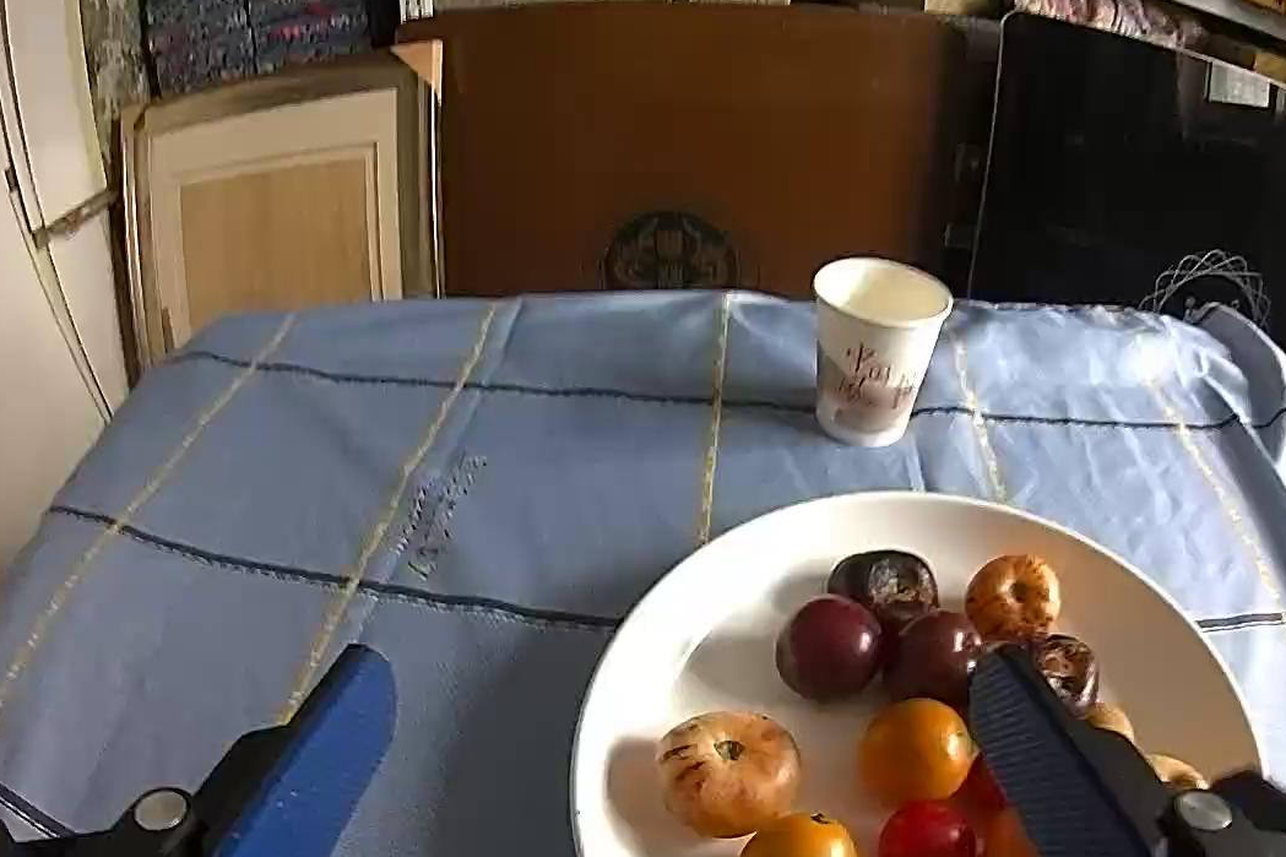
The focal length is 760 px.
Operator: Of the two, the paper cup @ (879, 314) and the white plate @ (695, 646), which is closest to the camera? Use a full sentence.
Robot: When the paper cup @ (879, 314) and the white plate @ (695, 646) are compared by distance to the camera, the closer is the white plate.
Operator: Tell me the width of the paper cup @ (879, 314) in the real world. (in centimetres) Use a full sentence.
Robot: The paper cup @ (879, 314) measures 6.0 cm across.
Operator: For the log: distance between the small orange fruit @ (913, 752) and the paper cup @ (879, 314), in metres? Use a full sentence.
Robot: The small orange fruit @ (913, 752) and the paper cup @ (879, 314) are 0.242 m apart.
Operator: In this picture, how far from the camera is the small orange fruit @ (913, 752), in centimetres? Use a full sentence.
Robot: Seen from the camera, the small orange fruit @ (913, 752) lies at a depth of 22.4 cm.
